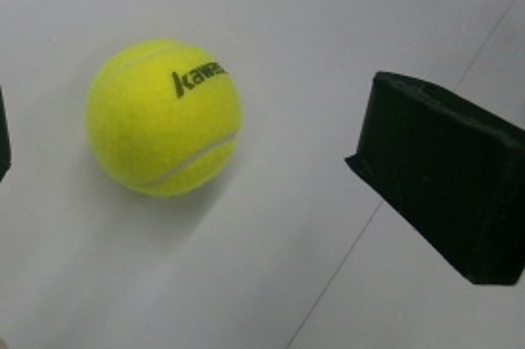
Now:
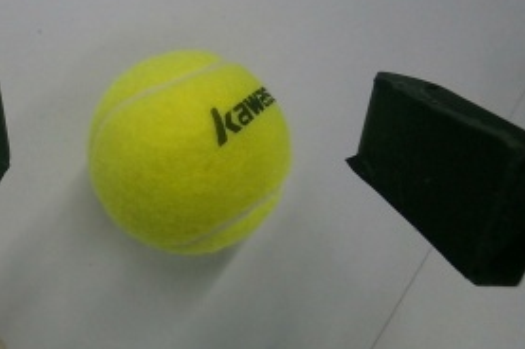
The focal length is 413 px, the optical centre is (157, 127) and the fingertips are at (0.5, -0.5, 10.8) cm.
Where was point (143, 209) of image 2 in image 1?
[124, 149]
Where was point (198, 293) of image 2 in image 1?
[178, 237]
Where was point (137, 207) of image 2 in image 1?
[120, 148]
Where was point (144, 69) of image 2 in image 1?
[126, 51]
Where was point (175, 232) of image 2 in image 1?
[149, 166]
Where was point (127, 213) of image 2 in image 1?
[114, 154]
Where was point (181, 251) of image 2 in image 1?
[157, 188]
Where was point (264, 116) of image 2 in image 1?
[214, 80]
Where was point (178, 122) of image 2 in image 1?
[148, 82]
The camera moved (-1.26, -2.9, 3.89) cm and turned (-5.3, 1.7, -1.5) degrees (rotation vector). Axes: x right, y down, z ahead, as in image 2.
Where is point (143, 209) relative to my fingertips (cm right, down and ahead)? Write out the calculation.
In image 1: (124, 149)
Lens distortion: small
Without the rotation = (124, 149) rotated by (5.3, -1.7, 1.5) degrees = (112, 110)
Parallax in y = 110 − 209 = -99 px
Pixels from centre = 110 − 127 = -17 px
Depth = (focal length × move down − pixels from centre × move ahead) ÷ parallax = (413 × (-2.9) − (-17) × 3.89) ÷ (-99) = (-1197.7 − (-66.13)) ÷ (-99) = -1131.57 ÷ (-99) = 11.4 cm
Right of the camera = (x − centre x) × depth ÷ focal length = (143 − 157) × 11.4 ÷ 413 = -0.4 cm
Down from the camera = (y − centre y) × depth ÷ focal length = (209 − 127) × 11.4 ÷ 413 = 2.3 cm
From the fingertips = (right, down, depth) − fingertips = (-0.4, 2.3, 11.4) − (0.5, -0.5, 10.8) = (-0.9, 2.8, 0.6) cm
Between the fingers? no
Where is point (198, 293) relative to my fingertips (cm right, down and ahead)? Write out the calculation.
In image 1: (178, 237)
Lens distortion: small
Without the rotation = (178, 237) rotated by (5.3, -1.7, 1.5) degrees = (163, 197)
Parallax in y = 197 − 293 = -96 px
Pixels from centre = 197 − 127 = 70 px
Depth = (focal length × move down − pixels from centre × move ahead) ÷ parallax = (413 × (-2.9) − 70 × 3.89) ÷ (-96) = (-1197.7 − 272.3) ÷ (-96) = -1470 ÷ (-96) = 15.3 cm
Right of the camera = (x − centre x) × depth ÷ focal length = (198 − 157) × 15.3 ÷ 413 = 1.5 cm
Down from the camera = (y − centre y) × depth ÷ focal length = (293 − 127) × 15.3 ÷ 413 = 6.1 cm
From the fingertips = (right, down, depth) − fingertips = (1.5, 6.1, 15.3) − (0.5, -0.5, 10.8) = (1.0, 6.6, 4.5) cm
Between the fingers? no
